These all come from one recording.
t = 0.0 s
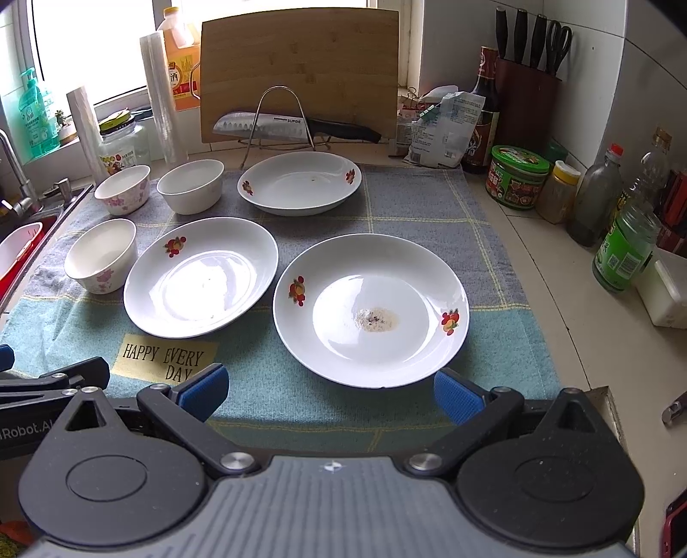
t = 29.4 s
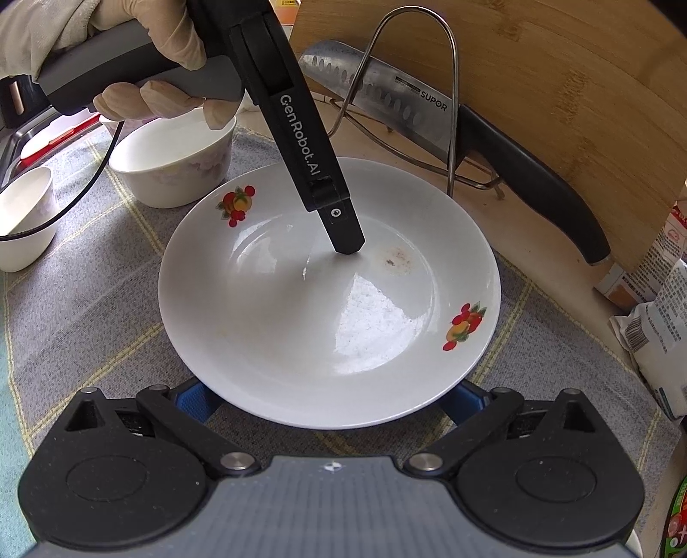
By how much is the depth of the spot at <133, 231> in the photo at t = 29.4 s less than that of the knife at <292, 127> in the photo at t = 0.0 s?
27.6 centimetres

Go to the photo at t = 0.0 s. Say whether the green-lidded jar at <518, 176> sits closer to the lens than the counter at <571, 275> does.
No

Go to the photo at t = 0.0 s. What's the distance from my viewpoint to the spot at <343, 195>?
44.3 centimetres

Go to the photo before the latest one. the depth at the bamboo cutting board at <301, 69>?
44.6 centimetres

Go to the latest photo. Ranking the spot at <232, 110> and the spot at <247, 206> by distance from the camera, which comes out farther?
The spot at <247, 206>

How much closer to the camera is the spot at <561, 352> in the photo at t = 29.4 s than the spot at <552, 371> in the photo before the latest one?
9.7 centimetres

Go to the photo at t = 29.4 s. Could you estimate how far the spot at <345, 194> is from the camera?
12.8 centimetres

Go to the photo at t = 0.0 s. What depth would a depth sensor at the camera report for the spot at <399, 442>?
24.4 centimetres

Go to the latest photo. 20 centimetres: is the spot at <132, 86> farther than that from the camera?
No

